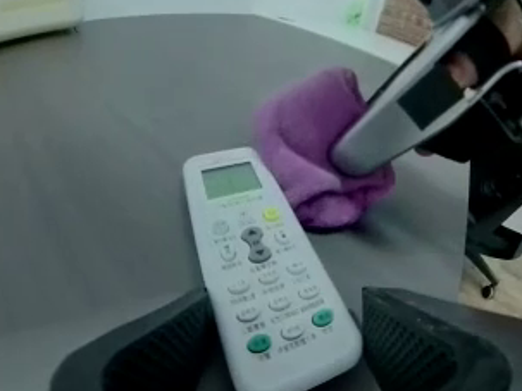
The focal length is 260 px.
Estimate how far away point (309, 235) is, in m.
0.147
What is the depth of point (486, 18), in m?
0.093
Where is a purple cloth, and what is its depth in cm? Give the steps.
Position in the image: (307, 116)
Endpoints: (295, 85), (350, 225)
Size in pixels = √((350 − 295)² + (225 − 85)²) = 150 px
Actual size ≈ 8.8 cm
Depth = focal length × actual size ÷ size in pixels = 260 × 8.8 ÷ 150 = 15.3 cm
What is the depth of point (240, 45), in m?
0.461
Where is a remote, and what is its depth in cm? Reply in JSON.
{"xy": [288, 335], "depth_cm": 7.7}
